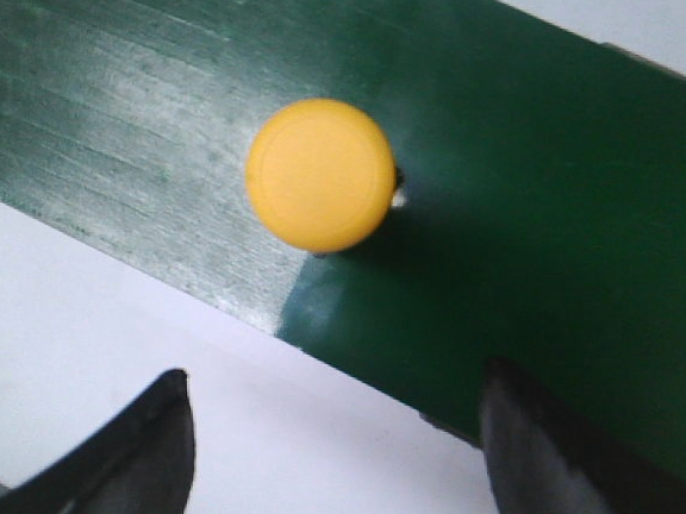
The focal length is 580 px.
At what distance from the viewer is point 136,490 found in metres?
0.084

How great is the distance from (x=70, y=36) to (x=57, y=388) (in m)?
0.177

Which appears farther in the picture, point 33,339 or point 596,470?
point 33,339

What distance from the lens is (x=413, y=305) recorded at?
0.220 metres

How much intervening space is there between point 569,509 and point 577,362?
0.490 ft

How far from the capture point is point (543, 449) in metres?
0.087

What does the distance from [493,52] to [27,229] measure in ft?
0.789

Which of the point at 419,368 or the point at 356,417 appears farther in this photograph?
the point at 356,417

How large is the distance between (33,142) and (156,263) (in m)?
0.067

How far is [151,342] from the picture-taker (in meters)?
0.299

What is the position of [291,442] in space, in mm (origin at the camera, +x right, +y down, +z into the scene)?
(-26, 93, 297)

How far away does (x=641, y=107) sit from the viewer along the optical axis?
0.211m

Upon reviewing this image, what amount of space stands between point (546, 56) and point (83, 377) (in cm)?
26.1

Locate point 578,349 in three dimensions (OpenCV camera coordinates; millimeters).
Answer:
(85, 34, 217)

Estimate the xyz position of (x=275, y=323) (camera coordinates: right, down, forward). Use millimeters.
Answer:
(-26, 25, 224)

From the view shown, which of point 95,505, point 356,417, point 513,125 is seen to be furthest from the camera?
point 356,417

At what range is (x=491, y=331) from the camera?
0.218m

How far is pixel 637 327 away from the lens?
215mm

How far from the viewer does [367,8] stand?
0.216 m

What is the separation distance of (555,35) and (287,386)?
7.75 inches

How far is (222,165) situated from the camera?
0.726 ft

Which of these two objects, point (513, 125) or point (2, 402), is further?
point (2, 402)

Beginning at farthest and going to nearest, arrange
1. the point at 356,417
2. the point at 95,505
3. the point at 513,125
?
the point at 356,417, the point at 513,125, the point at 95,505
